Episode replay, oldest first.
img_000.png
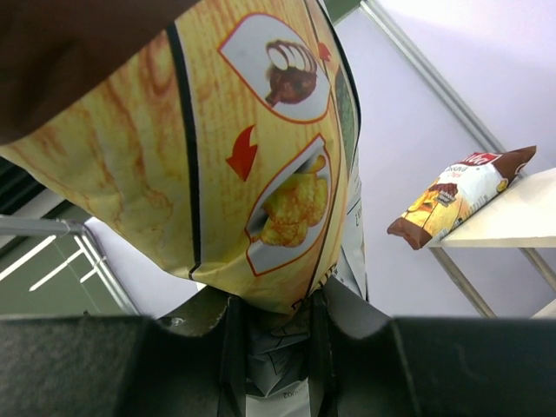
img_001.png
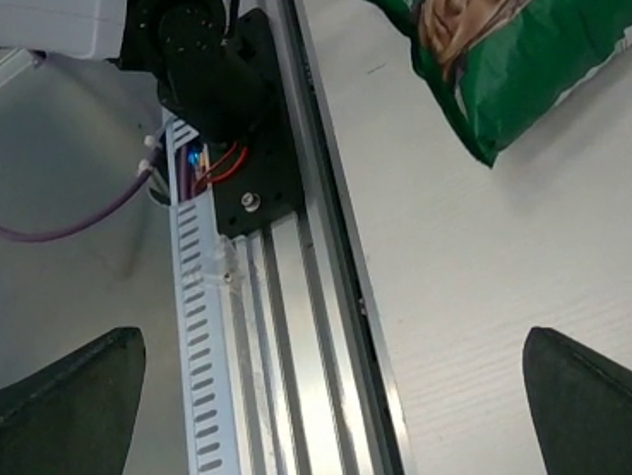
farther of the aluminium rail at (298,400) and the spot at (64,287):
The spot at (64,287)
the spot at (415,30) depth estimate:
39.3 centimetres
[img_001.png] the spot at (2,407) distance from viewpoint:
9.8 centimetres
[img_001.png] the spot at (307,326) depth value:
42.1 centimetres
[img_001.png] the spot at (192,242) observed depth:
50.4 centimetres
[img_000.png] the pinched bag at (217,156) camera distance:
6.9 centimetres
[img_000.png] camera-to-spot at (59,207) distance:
234.4 centimetres
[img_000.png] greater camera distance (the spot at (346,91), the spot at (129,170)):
The spot at (346,91)
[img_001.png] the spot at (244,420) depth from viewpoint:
41.9 centimetres
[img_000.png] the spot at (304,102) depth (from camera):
7.6 centimetres
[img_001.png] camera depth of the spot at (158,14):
40.3 centimetres
